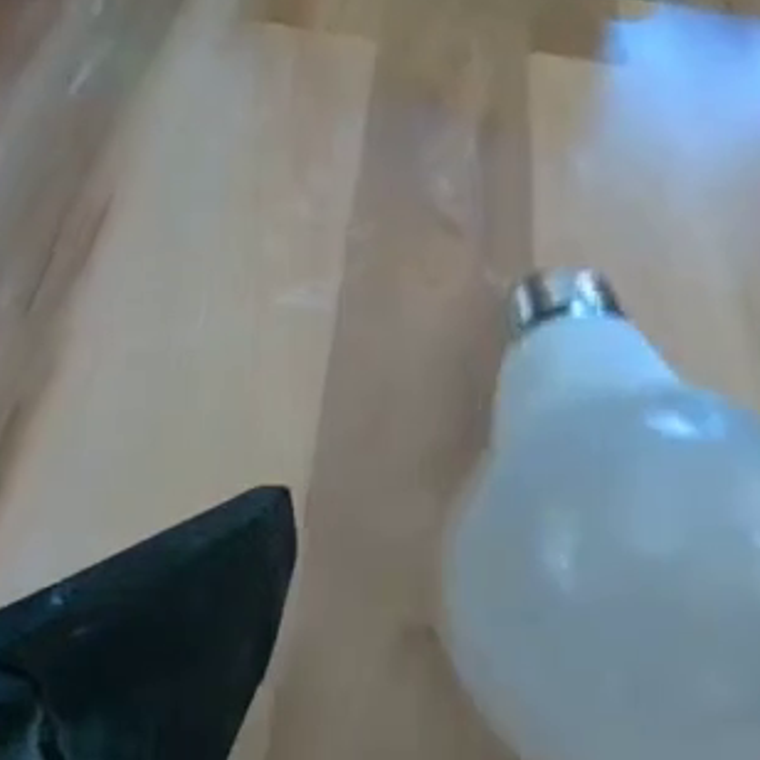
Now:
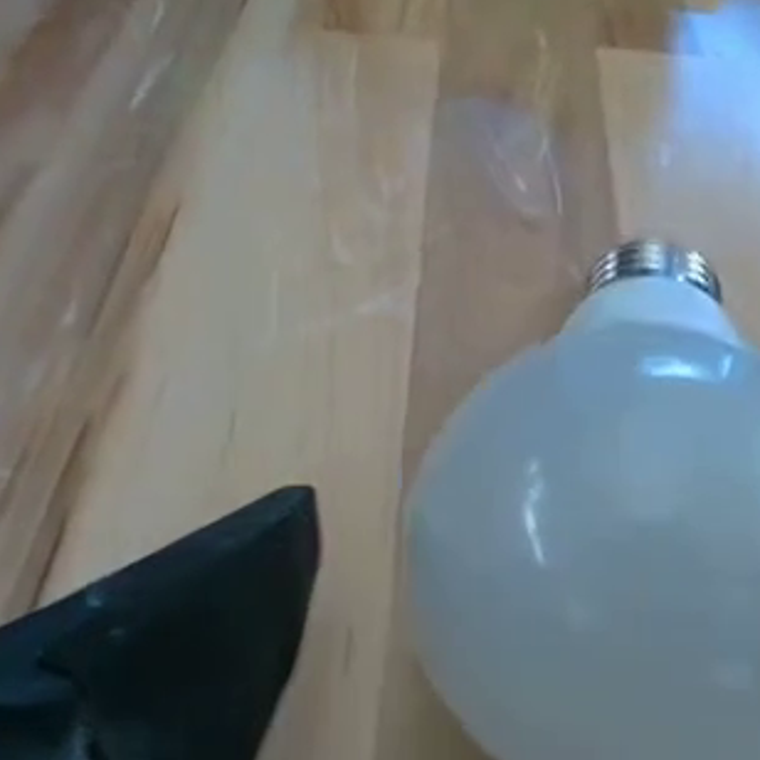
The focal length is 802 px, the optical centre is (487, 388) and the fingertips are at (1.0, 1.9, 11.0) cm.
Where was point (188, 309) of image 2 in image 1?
[119, 298]
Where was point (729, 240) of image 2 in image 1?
[632, 250]
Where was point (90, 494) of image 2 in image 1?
[20, 470]
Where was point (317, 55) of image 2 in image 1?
[257, 48]
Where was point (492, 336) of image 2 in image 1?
[409, 333]
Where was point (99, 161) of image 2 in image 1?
[38, 147]
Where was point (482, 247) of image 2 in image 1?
[404, 247]
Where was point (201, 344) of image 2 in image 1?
[130, 332]
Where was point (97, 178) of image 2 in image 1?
[36, 164]
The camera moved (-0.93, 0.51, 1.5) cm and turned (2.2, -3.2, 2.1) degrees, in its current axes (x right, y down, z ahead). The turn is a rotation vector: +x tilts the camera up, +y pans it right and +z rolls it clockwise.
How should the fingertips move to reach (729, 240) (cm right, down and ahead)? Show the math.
Match in image 1: (632, 250)
Lens distortion: small
With the camera's turn undone = (632, 250) rotated by (-2.2, 3.2, -2.1) degrees = (673, 274)
Parallax in x = 673 - 729 = -56 px
Pixels from centre = 673 - 487 = 186 px
Depth = (focal length · move right - pixels from centre · move ahead) / parallax = (802 · (-0.93) - 186 · 1.5) / (-56) = (-745.86 - 279) / (-56) = -1024.86 / (-56) = 18.3 cm
Right of the camera = (x - centre x) · depth / focal length = (729 - 487) · 18.3 / 802 = 5.5 cm
Down from the camera = (y - centre y) · depth / focal length = (240 - 388) · 18.3 / 802 = -3.4 cm
Offset = (right, down, depth) - fingertips = (5.5, -3.4, 18.3) - (1.0, 1.9, 11.0) = (4.5, -5.3, 7.3) cm
Between the fingers? no
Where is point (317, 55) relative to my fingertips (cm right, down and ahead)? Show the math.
Match in image 1: (257, 48)
Lens distortion: small
With the camera's turn undone = (257, 48) rotated by (-2.2, 3.2, -2.1) degrees = (296, 96)
Parallax in y = 96 - 55 = 41 px
Pixels from centre = 96 - 388 = -292 px
Depth = (focal length · move down - pixels from centre · move ahead) / parallax = (802 · 0.51 - (-292) · 1.5) / 41 = (409.02 - (-438)) / 41 = 847.02 / 41 = 20.7 cm
Right of the camera = (x - centre x) · depth / focal length = (317 - 487) · 20.7 / 802 = -4.4 cm
Down from the camera = (y - centre y) · depth / focal length = (55 - 388) · 20.7 / 802 = -8.6 cm
Offset = (right, down, depth) - fingertips = (-4.4, -8.6, 20.7) - (1.0, 1.9, 11.0) = (-5.4, -10.5, 9.7) cm
Between the fingers? no
